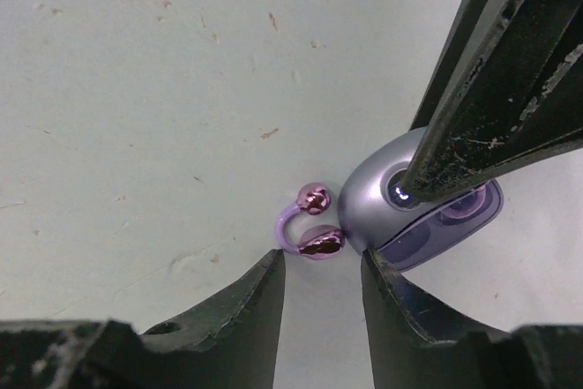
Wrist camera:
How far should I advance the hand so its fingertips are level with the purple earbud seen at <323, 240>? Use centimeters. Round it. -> Along the tool axis, the purple earbud seen at <323, 240> sits beyond the tool tip by 1 centimeter.
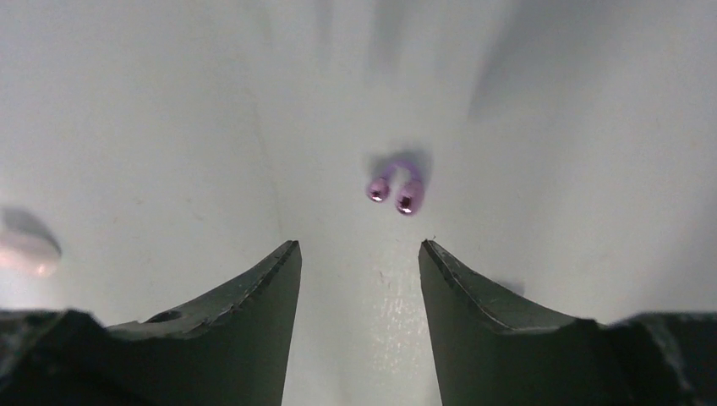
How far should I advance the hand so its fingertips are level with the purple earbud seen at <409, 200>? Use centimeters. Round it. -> Along the tool axis, the purple earbud seen at <409, 200> sits beyond the tool tip by 5 centimeters.
